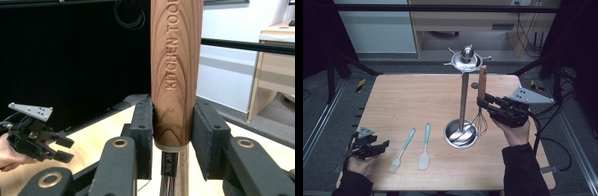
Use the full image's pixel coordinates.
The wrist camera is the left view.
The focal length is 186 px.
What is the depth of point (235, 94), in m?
1.585
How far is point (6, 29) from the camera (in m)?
1.056
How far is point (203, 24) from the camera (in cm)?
156.0
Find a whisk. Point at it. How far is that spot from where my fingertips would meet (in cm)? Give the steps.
Where the fingertips would meet: pixel (170, 113), depth ≈ 11.2 cm
Whisk: pixel (175, 72), depth ≈ 8.9 cm
Forward = object depth - fingertip depth = 8.9 - 11.2 = -2.3 cm
Right of the fingertips ≈ 0.0 cm
Down from the fingertips ≈ -2.1 cm
Total distance = √(forward² + right² + down²) = √((-2.3)² + 0.0² + (-2.1)²) = 3.1 cm
